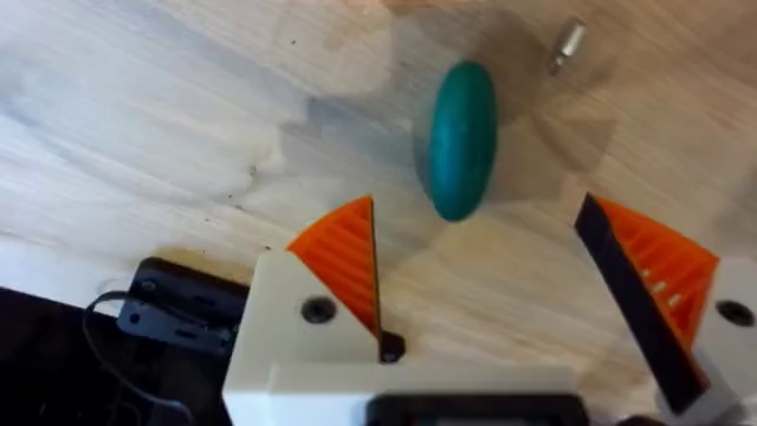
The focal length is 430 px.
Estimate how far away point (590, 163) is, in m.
0.26
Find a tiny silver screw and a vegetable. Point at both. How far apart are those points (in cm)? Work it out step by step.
Tiny silver screw: pixel (569, 45), depth ≈ 21.7 cm
Vegetable: pixel (461, 139), depth ≈ 21.2 cm
Offset in the image plane ≈ 7.3 cm
Depth offset = 21.7 - 21.2 = 0.5 cm
Distance = √(offset in the image plane² + depth offset²) = √(7.3² + 0.5²) = 7.3 cm
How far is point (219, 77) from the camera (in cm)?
21.6
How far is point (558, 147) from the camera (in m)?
0.25
